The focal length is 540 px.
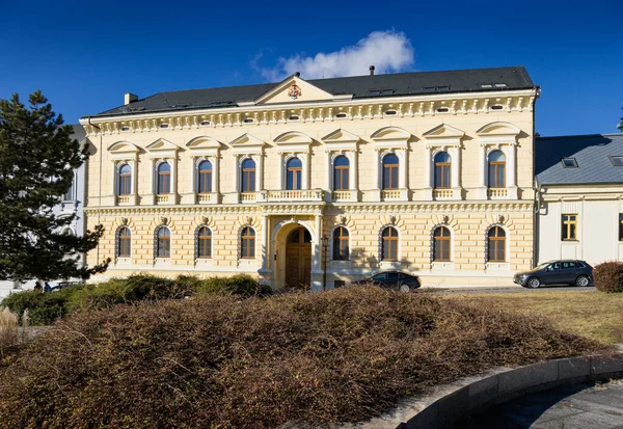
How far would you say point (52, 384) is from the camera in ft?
17.3

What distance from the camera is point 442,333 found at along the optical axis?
768cm

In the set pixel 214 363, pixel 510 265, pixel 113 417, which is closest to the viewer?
pixel 113 417

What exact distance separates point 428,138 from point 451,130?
53.9 inches

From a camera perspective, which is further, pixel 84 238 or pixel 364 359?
pixel 84 238

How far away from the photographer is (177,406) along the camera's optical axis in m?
5.09

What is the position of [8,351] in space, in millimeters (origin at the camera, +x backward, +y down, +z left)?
(-7957, 2031, 4485)

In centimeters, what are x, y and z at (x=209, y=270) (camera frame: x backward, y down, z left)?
(-3475, 363, 662)

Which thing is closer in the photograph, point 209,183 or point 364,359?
point 364,359

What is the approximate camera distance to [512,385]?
7227 mm

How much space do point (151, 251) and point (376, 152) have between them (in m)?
16.4

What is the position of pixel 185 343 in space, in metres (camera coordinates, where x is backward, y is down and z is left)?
(-5.94, 1.42, 1.40)

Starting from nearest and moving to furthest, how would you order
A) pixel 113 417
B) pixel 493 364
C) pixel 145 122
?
1. pixel 113 417
2. pixel 493 364
3. pixel 145 122

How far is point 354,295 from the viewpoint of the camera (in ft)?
28.3

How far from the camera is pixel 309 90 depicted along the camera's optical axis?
33.3 m

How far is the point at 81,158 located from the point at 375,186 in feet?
54.8

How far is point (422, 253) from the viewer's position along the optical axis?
1236 inches

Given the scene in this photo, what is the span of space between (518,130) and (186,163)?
20.8 meters

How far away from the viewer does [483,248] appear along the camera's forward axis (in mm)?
30547

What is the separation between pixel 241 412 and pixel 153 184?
33.1 meters

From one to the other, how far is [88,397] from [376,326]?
3.95 m

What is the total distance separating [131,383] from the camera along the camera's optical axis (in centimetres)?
523
